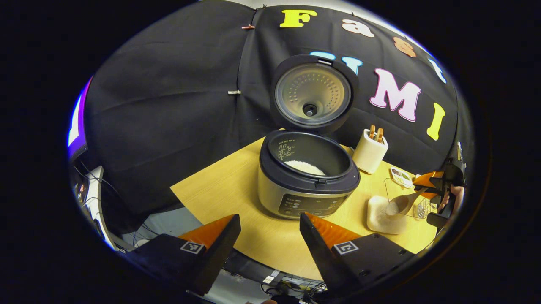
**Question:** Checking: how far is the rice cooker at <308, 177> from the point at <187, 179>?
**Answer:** 368mm

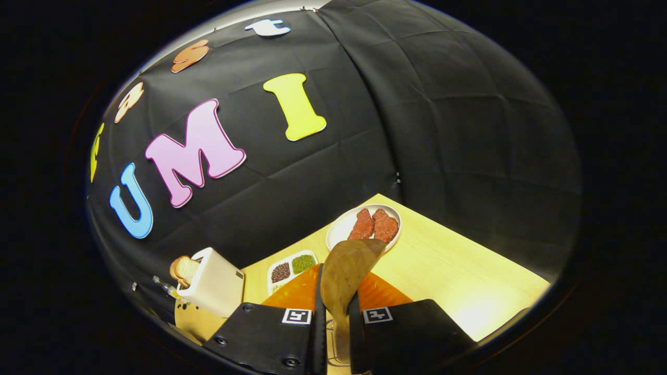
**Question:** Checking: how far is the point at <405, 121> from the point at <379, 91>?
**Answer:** 198mm

